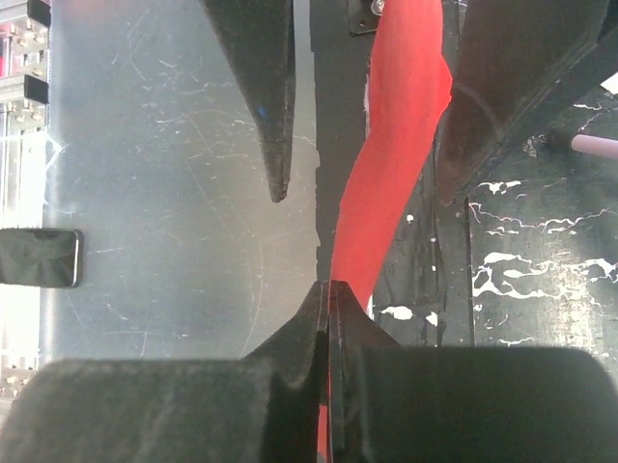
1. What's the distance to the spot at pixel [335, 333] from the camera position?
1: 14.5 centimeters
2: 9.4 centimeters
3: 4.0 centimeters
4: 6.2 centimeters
2
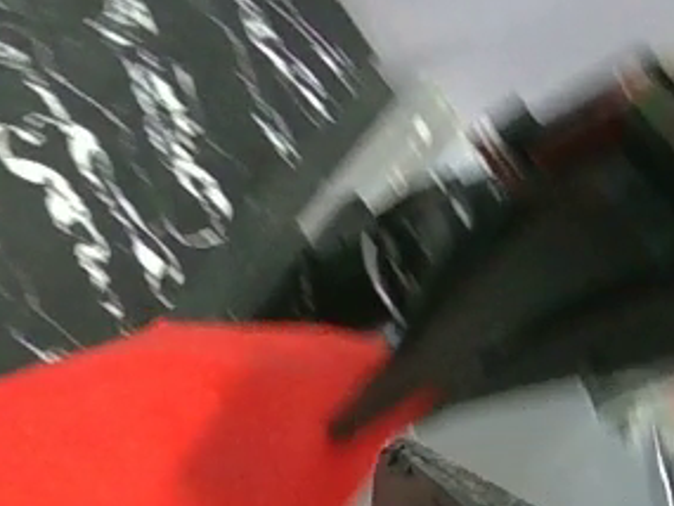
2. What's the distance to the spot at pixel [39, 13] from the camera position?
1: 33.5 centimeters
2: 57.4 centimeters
2
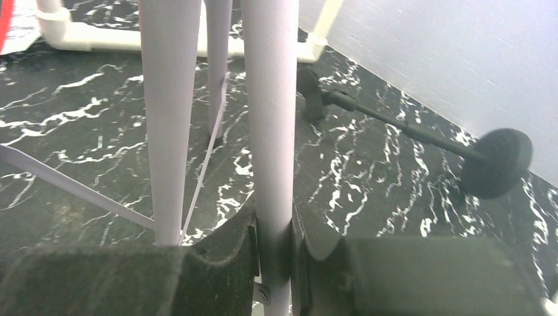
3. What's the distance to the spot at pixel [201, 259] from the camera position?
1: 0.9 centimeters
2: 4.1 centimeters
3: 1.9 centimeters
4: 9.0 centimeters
2
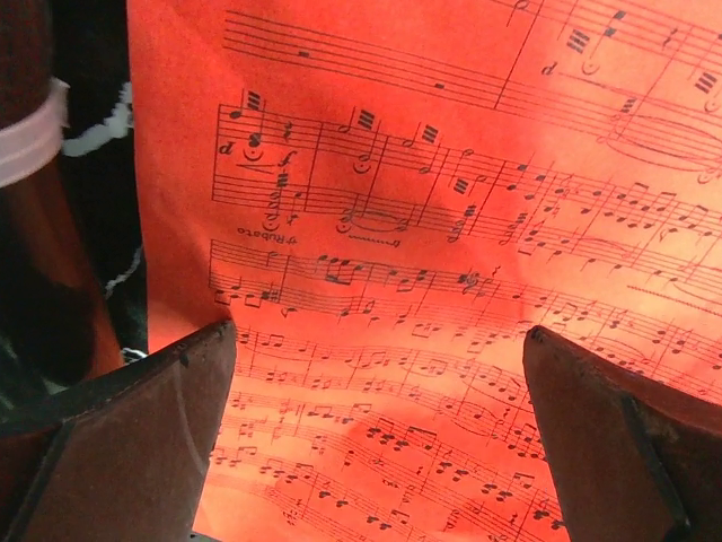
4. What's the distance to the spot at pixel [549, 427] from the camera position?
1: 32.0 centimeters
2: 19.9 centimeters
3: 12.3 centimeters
3
